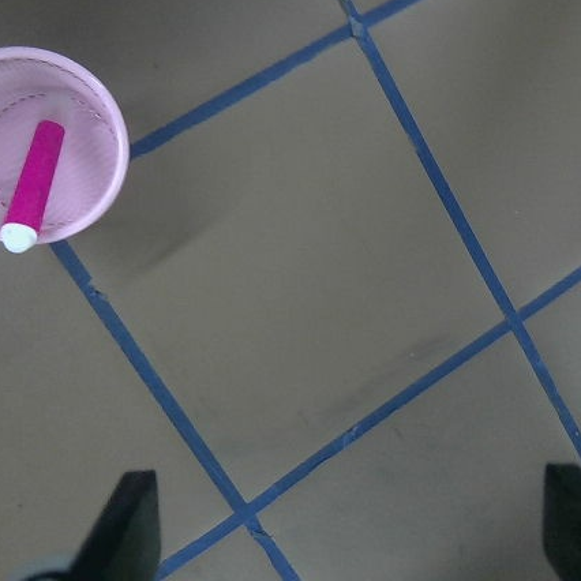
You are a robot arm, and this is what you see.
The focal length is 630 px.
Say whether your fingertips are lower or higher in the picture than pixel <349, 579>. higher
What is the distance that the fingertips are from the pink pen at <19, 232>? 7.5 in
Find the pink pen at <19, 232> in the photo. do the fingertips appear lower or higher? lower
